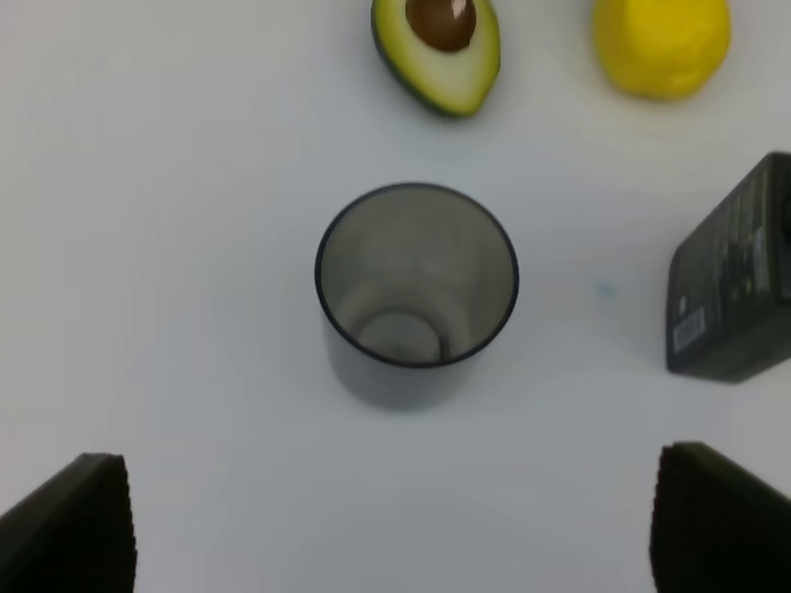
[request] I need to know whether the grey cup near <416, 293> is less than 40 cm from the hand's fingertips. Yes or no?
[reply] Yes
